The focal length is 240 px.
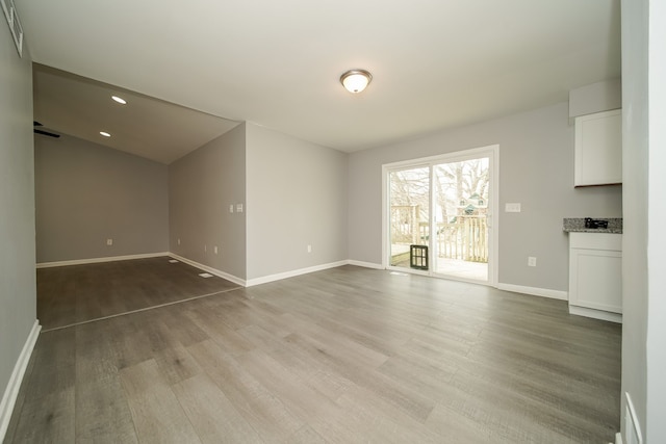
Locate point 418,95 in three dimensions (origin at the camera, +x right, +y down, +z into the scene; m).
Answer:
(0.97, -1.43, 2.67)

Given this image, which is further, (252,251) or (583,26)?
(252,251)

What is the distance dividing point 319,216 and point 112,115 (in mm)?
3791

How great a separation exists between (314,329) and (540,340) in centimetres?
188

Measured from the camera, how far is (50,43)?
1928mm

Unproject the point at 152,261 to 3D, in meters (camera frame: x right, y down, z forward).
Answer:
(-4.23, 0.93, 5.56)

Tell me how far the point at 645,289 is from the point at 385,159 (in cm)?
411

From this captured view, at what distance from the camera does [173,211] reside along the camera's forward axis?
6203 mm

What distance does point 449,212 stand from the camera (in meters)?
4.62

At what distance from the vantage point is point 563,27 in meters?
1.72

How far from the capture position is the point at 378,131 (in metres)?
3.86

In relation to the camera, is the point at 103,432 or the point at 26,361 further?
the point at 26,361

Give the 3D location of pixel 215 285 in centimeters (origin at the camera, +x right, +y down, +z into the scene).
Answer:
(-177, 96, 358)

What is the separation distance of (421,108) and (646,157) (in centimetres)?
259

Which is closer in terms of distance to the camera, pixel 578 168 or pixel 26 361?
pixel 26 361

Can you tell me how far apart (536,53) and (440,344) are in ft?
8.38

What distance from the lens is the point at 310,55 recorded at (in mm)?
2031

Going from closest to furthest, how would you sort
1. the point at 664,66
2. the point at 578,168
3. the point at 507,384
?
the point at 664,66 < the point at 507,384 < the point at 578,168

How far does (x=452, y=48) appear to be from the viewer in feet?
6.32

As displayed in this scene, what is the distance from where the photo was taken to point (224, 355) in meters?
1.77

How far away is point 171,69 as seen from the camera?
7.29ft

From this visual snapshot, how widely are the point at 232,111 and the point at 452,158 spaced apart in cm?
331

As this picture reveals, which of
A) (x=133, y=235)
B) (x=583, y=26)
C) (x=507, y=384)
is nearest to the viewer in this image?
(x=507, y=384)
